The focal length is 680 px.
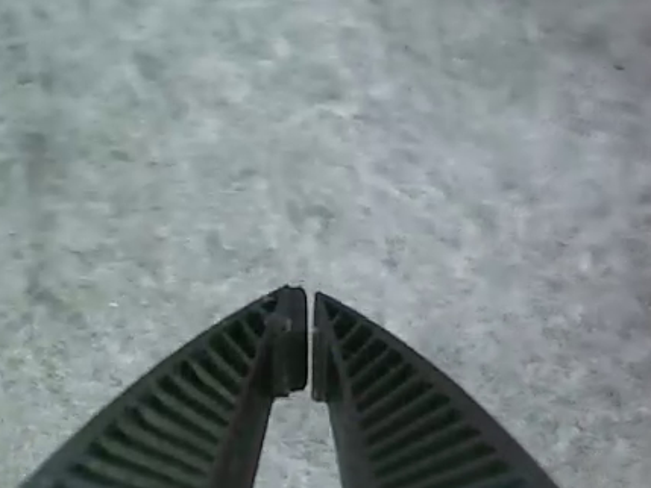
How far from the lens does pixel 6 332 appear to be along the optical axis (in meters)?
0.212

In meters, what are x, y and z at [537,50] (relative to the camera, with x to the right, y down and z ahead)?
(0.057, -0.052, 0.179)

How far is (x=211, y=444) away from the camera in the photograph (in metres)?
0.094

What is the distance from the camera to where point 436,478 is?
0.089 m

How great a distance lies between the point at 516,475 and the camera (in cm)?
8.9

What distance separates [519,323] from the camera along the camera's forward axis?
0.674ft

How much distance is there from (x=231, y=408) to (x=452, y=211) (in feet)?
0.362

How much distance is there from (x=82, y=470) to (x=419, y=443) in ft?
0.143

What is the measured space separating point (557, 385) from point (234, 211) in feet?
0.367

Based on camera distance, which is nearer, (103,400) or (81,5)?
(81,5)

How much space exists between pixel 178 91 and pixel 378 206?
0.064m

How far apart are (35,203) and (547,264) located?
14.8cm

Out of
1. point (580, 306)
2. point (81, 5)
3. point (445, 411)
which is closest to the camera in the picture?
point (445, 411)

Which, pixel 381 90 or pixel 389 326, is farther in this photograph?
pixel 389 326

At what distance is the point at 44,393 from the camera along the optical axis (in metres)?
0.218

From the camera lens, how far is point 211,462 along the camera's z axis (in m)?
0.091

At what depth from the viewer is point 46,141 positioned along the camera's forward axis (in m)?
0.193

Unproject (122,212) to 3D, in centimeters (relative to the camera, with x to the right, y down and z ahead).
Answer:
(-5.8, -0.9, 19.9)

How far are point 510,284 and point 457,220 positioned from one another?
0.026 meters

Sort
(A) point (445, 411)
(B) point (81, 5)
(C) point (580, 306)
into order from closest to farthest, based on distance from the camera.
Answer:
(A) point (445, 411) < (B) point (81, 5) < (C) point (580, 306)

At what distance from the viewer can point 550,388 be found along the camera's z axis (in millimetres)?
212

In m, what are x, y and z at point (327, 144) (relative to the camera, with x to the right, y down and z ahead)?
(0.000, -0.028, 0.190)

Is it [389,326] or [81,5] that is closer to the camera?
[81,5]
